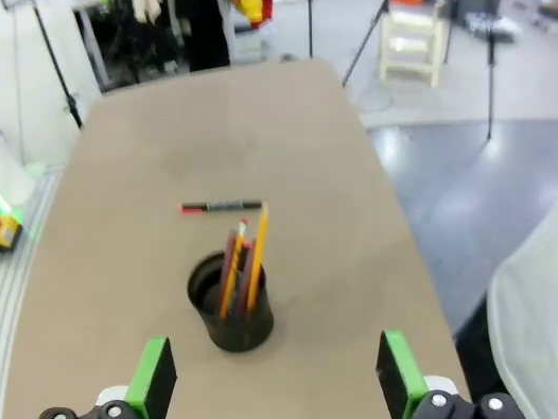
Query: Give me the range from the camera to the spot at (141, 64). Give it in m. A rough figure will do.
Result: Somewhere near 2.8 metres.
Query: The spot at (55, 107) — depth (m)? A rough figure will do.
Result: About 1.5 metres from the camera.
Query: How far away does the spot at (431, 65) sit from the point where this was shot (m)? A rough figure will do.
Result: Looks like 2.6 metres.
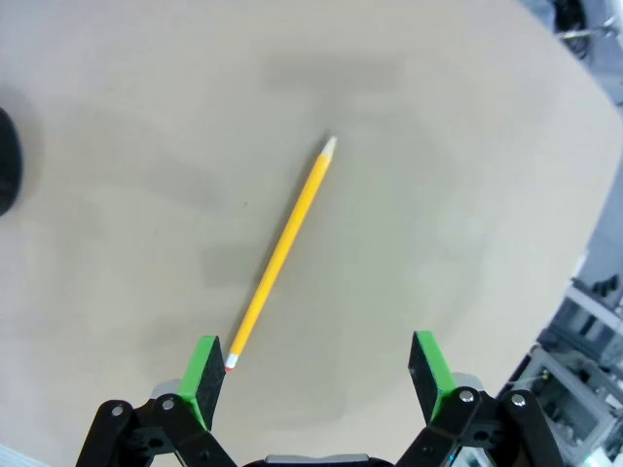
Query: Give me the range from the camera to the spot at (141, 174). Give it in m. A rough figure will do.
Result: Somewhere near 0.2 metres.
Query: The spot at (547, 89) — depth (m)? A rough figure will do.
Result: About 0.2 metres from the camera.
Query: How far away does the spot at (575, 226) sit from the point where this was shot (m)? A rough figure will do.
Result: Looks like 0.3 metres.
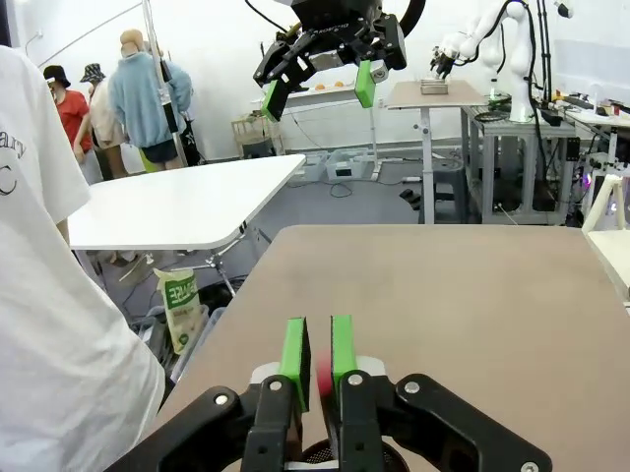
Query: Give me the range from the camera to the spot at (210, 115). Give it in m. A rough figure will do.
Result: Somewhere near 4.2 metres.
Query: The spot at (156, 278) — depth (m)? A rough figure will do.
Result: About 2.4 metres from the camera.
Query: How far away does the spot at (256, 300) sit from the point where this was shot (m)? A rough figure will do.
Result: Looks like 0.5 metres.
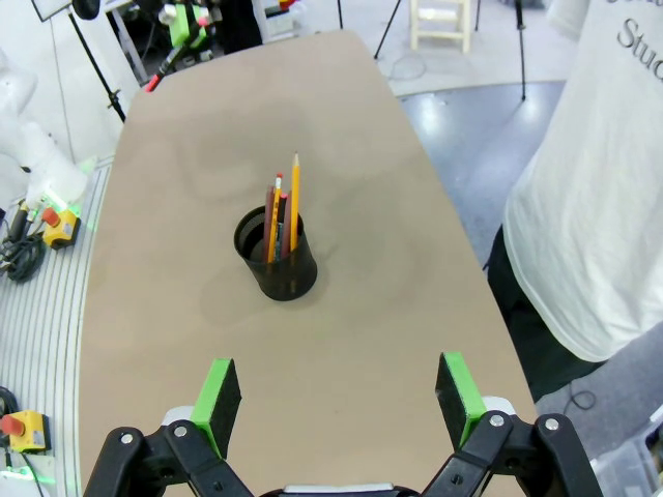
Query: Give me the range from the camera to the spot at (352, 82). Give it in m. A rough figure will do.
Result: Somewhere near 0.7 metres.
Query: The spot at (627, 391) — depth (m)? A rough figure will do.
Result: About 1.1 metres from the camera.
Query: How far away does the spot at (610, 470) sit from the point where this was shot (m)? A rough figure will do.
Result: Looks like 0.9 metres.
